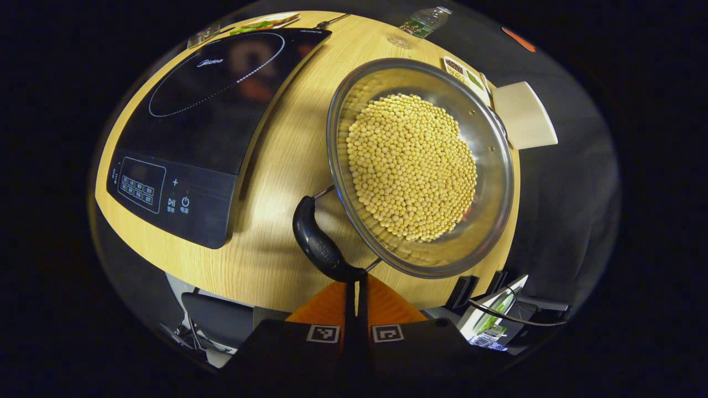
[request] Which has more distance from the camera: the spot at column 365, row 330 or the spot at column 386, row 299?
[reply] spot at column 386, row 299
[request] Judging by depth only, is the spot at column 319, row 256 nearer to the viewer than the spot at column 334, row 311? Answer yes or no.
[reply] no
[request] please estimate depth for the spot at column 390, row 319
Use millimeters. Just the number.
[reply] 58
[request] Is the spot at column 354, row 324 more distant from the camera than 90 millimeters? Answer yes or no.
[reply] no
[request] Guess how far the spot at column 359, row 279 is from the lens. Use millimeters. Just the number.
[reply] 112
